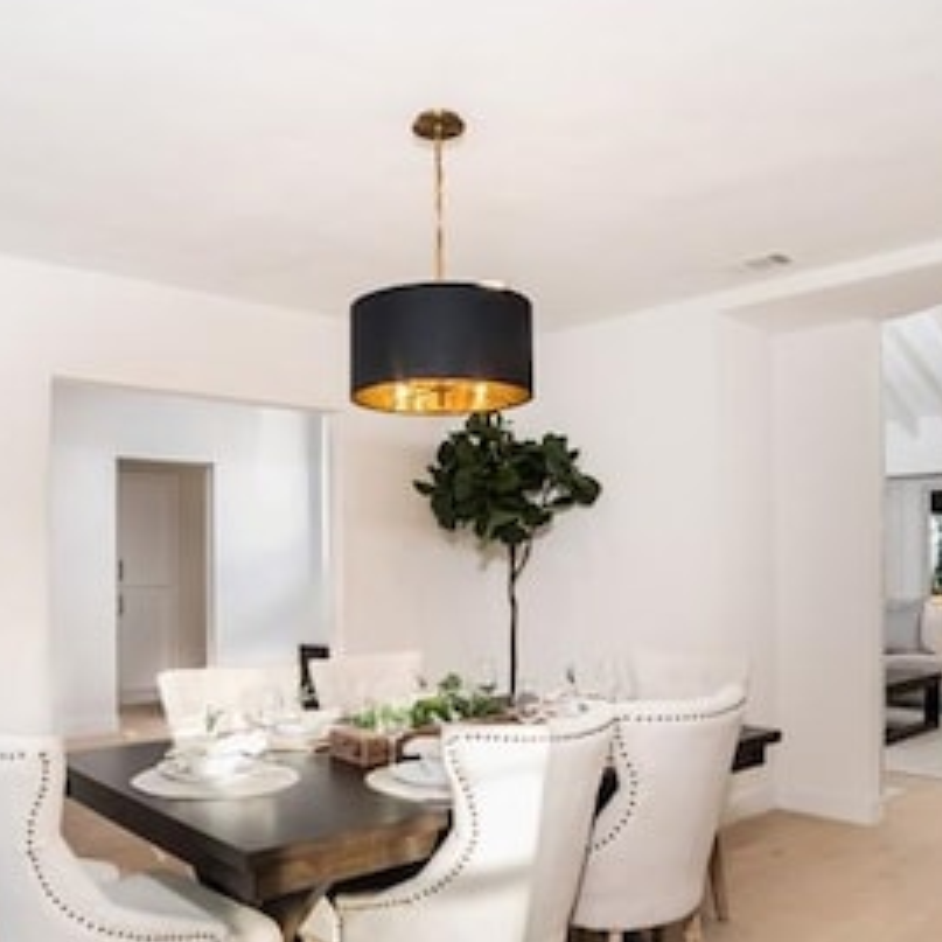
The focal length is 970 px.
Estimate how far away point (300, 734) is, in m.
3.092
